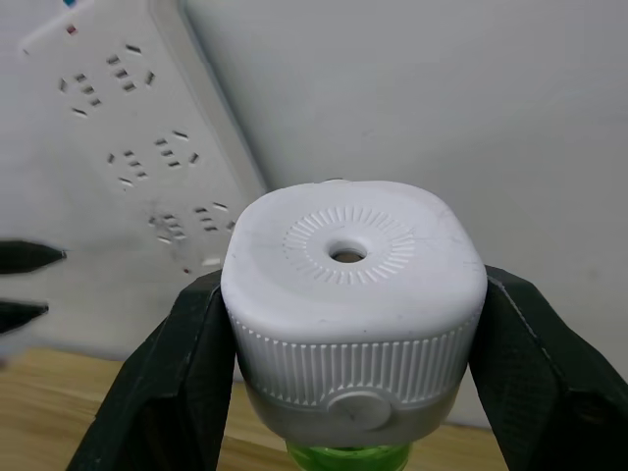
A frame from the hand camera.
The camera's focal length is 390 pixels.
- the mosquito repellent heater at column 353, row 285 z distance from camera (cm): 7.4
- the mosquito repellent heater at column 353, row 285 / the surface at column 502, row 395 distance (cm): 3.6
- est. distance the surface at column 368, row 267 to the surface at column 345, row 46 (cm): 12.8
